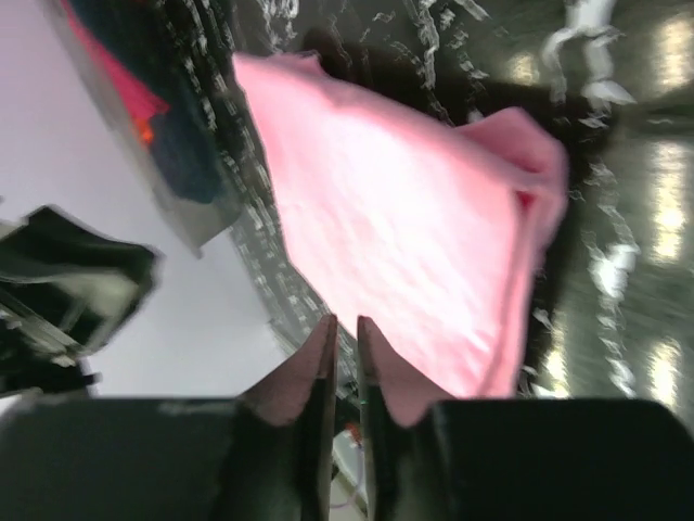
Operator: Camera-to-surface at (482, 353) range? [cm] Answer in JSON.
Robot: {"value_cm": 22.8}
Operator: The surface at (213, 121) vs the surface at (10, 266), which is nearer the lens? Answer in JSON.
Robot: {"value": "surface at (10, 266)"}
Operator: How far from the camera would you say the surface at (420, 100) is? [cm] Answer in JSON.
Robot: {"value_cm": 20.9}
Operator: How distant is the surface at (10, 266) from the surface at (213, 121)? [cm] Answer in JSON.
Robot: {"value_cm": 30.6}
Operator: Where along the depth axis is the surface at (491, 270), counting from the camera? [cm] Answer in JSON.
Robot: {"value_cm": 18.9}
